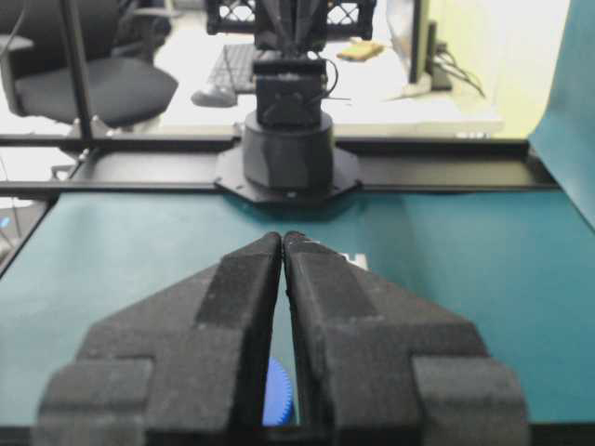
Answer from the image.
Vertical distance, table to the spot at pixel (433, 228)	0.0 cm.
